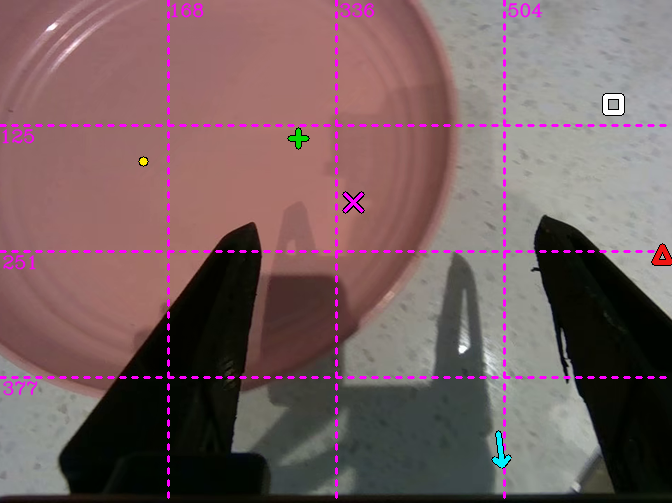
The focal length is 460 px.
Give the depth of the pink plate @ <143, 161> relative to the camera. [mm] 200 mm
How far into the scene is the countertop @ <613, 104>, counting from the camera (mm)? 192 mm
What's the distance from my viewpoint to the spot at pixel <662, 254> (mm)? 177 mm
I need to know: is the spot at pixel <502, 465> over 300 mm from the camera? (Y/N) N
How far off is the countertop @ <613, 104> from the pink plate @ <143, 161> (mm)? 205 mm
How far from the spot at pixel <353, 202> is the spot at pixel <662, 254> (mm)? 128 mm
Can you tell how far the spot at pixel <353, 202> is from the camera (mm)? 187 mm
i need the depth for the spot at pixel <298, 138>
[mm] 196 mm
